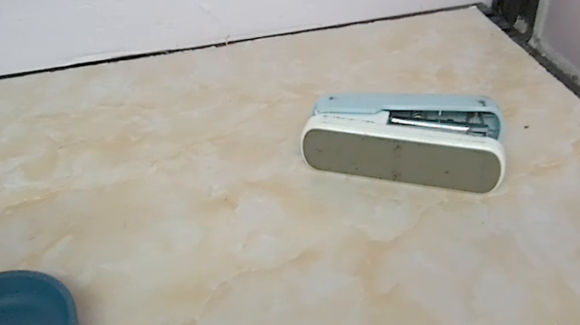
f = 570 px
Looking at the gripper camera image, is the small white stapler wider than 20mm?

yes

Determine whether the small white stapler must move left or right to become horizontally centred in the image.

left

